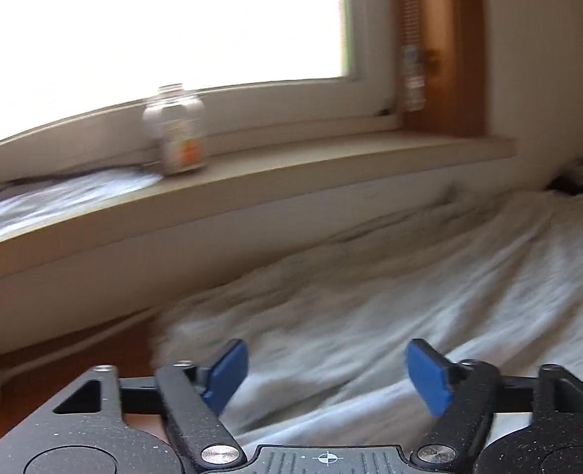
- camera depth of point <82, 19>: 32.2 cm
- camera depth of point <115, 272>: 30.7 cm
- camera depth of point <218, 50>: 40.8 cm
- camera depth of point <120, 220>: 26.1 cm
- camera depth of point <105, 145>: 35.2 cm
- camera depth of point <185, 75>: 40.0 cm
